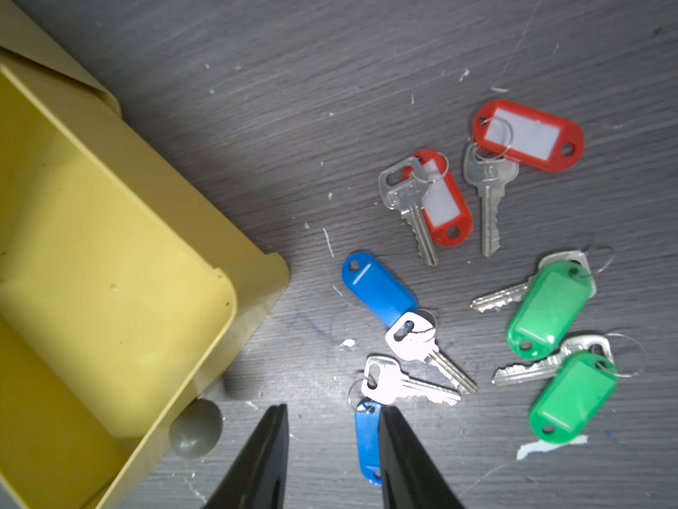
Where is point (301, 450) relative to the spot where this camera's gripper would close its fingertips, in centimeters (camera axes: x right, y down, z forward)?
(-2.5, 6.6, 8.7)

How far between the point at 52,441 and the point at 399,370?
0.234 metres

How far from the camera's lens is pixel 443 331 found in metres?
0.153

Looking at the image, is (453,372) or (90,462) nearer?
(453,372)

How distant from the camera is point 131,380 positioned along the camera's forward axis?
0.211m

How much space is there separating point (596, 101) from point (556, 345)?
10.6cm

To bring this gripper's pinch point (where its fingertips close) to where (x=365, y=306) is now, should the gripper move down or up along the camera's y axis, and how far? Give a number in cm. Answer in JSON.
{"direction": "up", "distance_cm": 2.3}

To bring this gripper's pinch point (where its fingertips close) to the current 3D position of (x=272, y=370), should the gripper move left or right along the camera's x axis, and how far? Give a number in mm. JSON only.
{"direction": "left", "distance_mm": 44}

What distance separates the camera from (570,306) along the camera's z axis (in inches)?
5.19

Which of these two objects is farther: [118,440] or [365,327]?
[118,440]

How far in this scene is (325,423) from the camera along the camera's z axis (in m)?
0.176

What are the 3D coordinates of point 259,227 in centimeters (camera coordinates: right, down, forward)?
(-4.9, -1.5, 17.4)

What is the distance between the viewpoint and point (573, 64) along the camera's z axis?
0.420ft

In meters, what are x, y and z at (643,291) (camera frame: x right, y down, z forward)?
(0.138, 0.016, 0.128)

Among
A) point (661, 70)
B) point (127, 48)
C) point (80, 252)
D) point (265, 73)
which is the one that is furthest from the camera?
point (80, 252)

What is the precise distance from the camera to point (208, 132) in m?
0.177

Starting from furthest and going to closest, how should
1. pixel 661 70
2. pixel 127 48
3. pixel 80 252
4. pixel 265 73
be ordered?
pixel 80 252
pixel 127 48
pixel 265 73
pixel 661 70

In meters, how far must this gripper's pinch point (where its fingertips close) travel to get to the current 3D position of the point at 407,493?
0.033

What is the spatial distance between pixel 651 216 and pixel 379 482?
0.187 m

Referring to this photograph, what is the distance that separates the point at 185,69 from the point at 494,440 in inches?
10.57

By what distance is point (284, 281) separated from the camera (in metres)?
0.164

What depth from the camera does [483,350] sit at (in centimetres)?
14.8

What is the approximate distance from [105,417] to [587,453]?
31.5 centimetres

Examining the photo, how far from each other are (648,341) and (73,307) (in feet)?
1.166

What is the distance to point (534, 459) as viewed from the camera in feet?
0.482

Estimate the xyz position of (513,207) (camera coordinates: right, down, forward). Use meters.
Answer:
(0.085, -0.021, 0.139)

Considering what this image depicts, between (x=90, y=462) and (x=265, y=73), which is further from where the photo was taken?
(x=90, y=462)
